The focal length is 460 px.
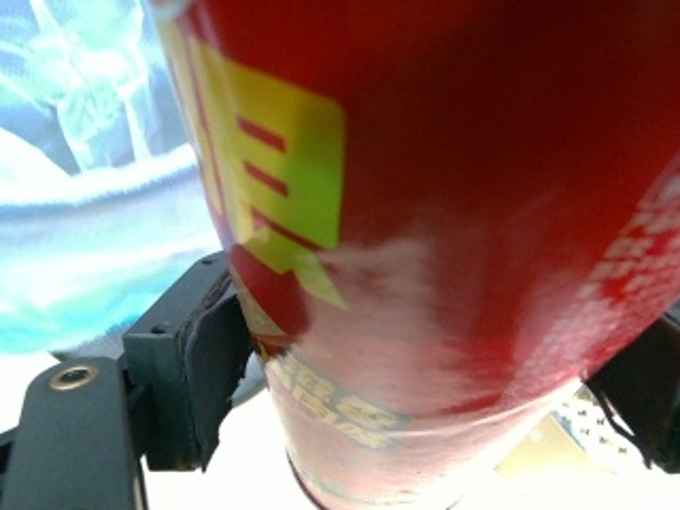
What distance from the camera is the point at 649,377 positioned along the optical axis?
0.075 m

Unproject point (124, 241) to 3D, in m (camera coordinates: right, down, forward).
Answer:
(-0.076, -0.005, 0.168)

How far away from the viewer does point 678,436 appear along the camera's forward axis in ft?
0.230

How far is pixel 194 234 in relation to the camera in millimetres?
179

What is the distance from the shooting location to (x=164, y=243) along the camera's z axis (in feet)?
0.577

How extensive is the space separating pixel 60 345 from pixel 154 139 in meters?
0.189

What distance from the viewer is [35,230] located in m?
0.152

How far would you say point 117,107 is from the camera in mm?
322

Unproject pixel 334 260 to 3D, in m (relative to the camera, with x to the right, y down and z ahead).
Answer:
(0.000, 0.001, 0.049)

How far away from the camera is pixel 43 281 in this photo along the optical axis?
0.169 meters

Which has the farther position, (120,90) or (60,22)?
(120,90)

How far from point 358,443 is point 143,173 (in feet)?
0.371

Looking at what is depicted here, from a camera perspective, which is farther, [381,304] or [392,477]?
[392,477]

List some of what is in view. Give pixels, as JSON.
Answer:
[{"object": "red can", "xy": [472, 211]}]

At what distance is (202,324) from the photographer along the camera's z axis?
0.075 meters

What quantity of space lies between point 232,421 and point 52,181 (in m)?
0.213

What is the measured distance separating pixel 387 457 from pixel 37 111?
332mm

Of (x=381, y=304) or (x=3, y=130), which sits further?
(x=3, y=130)
